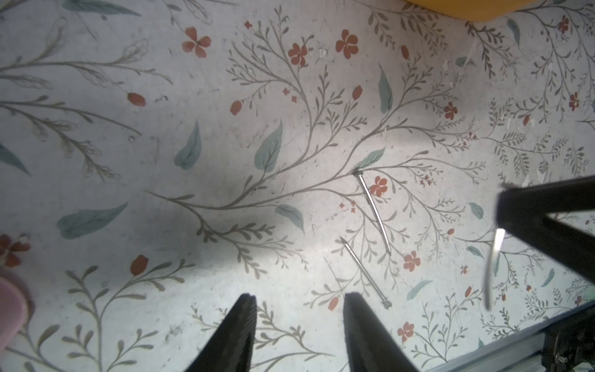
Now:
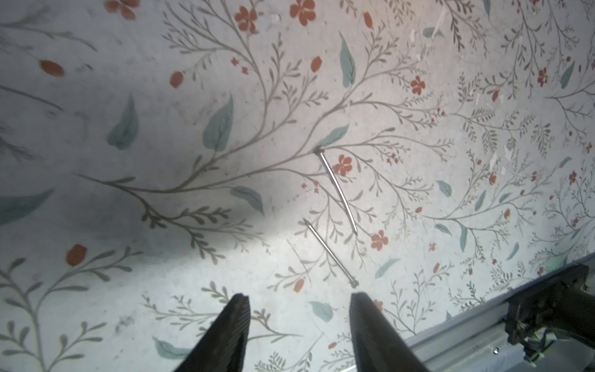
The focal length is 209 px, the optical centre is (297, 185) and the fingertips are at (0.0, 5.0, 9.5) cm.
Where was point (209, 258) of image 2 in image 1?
[253, 272]
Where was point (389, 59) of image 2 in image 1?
[423, 86]
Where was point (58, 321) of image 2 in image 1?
[117, 327]
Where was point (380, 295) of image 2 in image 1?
[411, 317]
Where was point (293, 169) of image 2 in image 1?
[333, 189]
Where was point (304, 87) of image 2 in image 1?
[345, 114]
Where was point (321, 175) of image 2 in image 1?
[358, 195]
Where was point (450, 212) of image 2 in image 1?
[482, 235]
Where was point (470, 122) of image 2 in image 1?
[502, 145]
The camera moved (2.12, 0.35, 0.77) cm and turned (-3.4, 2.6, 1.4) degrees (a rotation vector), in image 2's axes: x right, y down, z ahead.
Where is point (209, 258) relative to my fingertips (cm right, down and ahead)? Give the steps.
Same point in image 1: (253, 272)
Lens distortion: small
Corrected for the turn = (253, 272) rotated by (3.4, -2.6, -1.4) degrees = (246, 260)
Disparity in x = 246 - 209 = 37 px
Pixels from centre = 246 - 297 = -51 px
Depth = (focal length * move right - pixels from centre * move ahead) / disparity = (209 * 2.12 - (-51) * 0.77) / 37 = (443.08 - (-39.27)) / 37 = 482.35 / 37 = 13.0 cm
Right of the camera ~ -5.4 cm
Down from the camera ~ 4.2 cm
From the fingertips = (right, down, depth) - fingertips = (-5.4, 4.2, 13.0) - (0.0, 5.0, 9.5) = (-5.4, -0.8, 3.5) cm
Between the fingers? no
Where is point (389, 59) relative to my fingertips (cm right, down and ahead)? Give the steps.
Same point in image 1: (423, 86)
Lens distortion: small
Corrected for the turn = (423, 86) rotated by (3.4, -2.6, -1.4) degrees = (411, 70)
Disparity in x = 411 - 389 = 22 px
Pixels from centre = 411 - 297 = 114 px
Depth = (focal length * move right - pixels from centre * move ahead) / disparity = (209 * 2.12 - 114 * 0.77) / 22 = (443.08 - 87.78) / 22 = 355.3 / 22 = 16.2 cm
Right of the camera ~ 7.1 cm
Down from the camera ~ -9.3 cm
From the fingertips = (right, down, depth) - fingertips = (7.1, -9.3, 16.2) - (0.0, 5.0, 9.5) = (7.1, -14.3, 6.7) cm
Between the fingers? no
